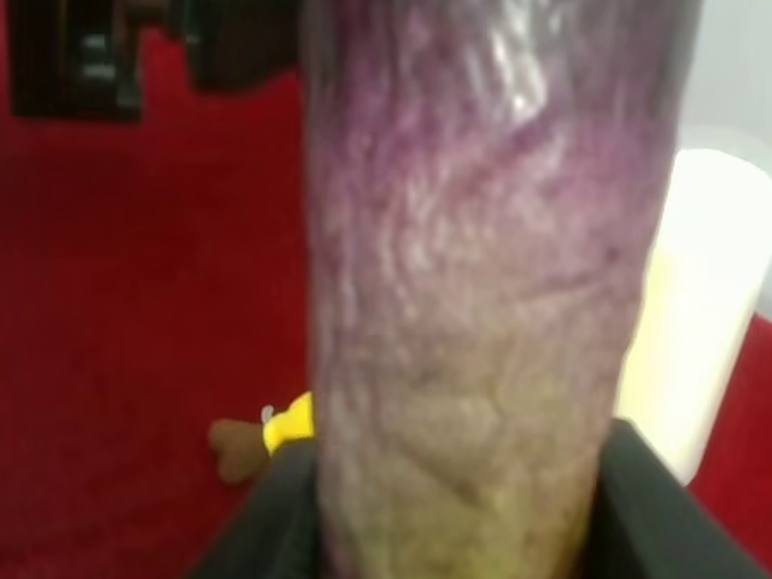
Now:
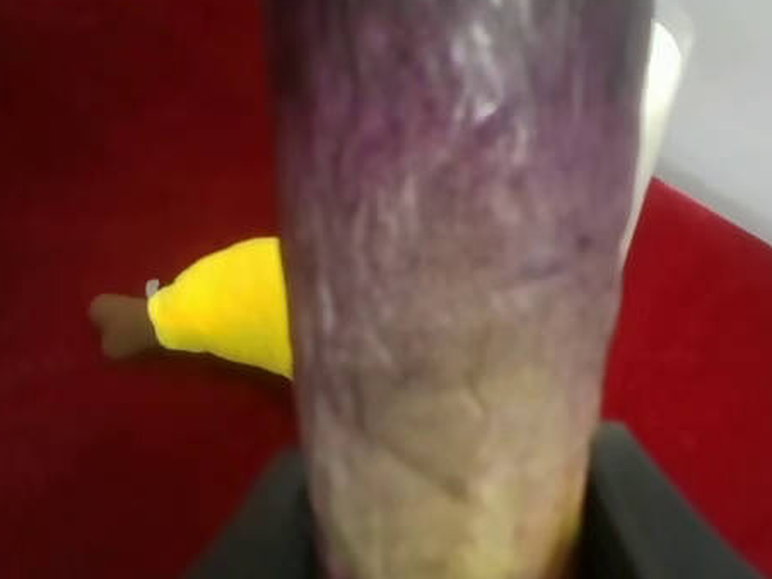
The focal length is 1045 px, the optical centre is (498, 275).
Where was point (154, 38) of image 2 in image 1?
[270, 173]
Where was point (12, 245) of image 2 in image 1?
[138, 369]
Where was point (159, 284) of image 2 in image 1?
[274, 410]
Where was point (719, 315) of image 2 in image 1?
out of view
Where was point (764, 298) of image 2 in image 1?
out of view
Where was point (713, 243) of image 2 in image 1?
out of view
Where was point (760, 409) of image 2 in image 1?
out of view
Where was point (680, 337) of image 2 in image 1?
out of view
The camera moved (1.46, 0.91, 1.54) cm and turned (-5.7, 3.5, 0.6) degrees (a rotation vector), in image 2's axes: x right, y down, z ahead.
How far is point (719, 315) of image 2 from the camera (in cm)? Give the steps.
Same point in image 1: out of view, so can't triangulate
Estimated depth ≈ 43.0 cm
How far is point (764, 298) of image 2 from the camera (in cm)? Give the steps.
Same point in image 1: out of view, so can't triangulate
Estimated depth ≈ 43.8 cm
